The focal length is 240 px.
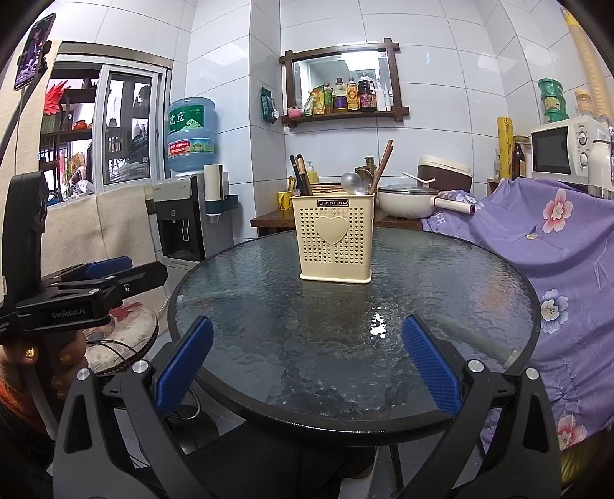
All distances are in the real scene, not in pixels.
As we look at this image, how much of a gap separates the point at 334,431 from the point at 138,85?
1663mm

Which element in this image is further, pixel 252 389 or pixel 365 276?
pixel 365 276

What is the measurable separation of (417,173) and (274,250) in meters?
0.939

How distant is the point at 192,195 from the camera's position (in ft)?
3.171

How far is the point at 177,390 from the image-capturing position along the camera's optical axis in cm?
6.7

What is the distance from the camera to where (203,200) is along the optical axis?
3.364ft

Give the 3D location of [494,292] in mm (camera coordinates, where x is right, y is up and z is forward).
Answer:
(342, -79, 324)

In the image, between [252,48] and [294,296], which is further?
[252,48]

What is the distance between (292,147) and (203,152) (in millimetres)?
615

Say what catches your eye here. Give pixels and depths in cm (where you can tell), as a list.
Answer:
- cream perforated utensil holder [333,239]: 40.9 cm
- metal ladle [354,182]: 40.8 cm
- water dispenser [185,219]
- round glass table [307,326]
- purple flowered cloth [556,249]

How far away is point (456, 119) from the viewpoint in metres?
1.033

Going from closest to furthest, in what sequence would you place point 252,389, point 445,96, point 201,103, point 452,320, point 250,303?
point 252,389
point 452,320
point 250,303
point 201,103
point 445,96

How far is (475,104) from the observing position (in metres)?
0.948

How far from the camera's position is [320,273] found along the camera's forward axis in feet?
1.452

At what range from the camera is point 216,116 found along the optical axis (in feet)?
3.602

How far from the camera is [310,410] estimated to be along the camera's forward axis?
0.179 metres

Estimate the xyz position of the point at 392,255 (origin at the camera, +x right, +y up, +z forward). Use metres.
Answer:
(0.208, -0.017, 0.549)

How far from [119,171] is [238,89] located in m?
0.792
